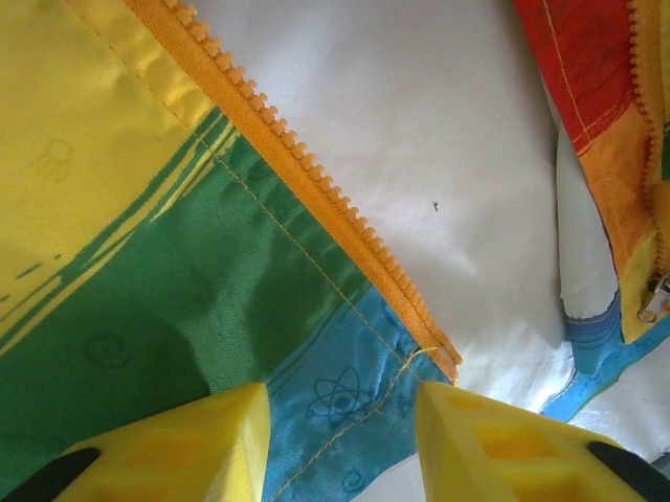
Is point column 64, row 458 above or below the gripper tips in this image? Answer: below
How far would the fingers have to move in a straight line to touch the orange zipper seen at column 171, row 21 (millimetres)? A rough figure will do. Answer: 88 mm
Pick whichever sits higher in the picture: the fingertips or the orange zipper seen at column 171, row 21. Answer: the orange zipper seen at column 171, row 21
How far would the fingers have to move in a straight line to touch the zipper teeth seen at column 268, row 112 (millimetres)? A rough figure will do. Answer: 68 mm
